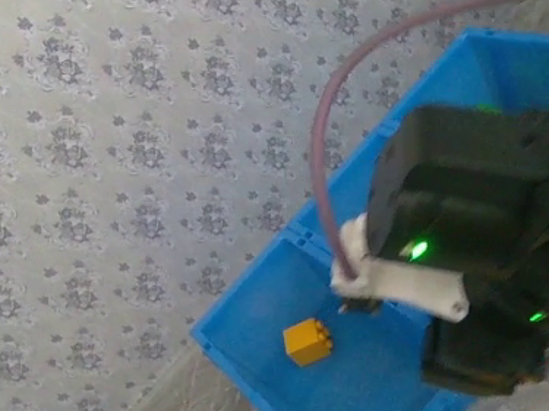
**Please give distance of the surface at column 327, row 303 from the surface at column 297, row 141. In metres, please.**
0.218 m.

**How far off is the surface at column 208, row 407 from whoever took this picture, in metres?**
0.662 m.

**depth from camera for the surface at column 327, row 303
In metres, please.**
0.659 m.

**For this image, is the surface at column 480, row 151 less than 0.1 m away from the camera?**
Nope.

